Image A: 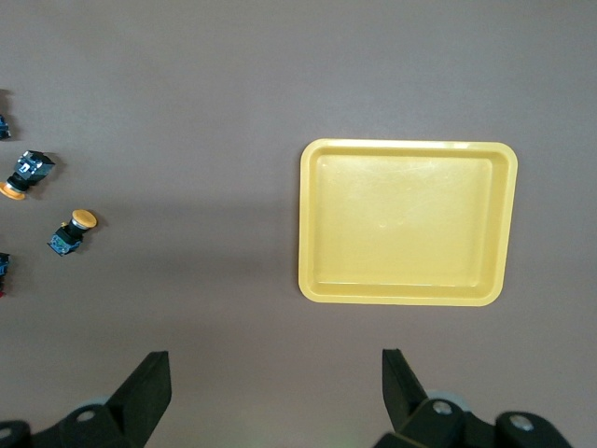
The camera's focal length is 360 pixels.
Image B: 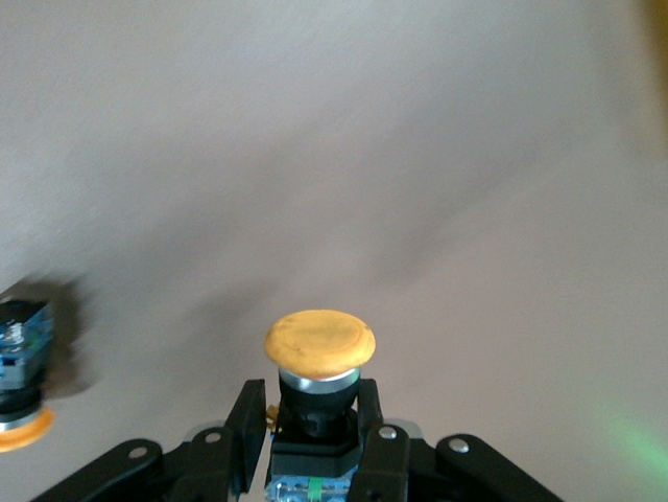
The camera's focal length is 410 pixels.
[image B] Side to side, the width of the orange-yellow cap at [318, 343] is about 39 millimeters.
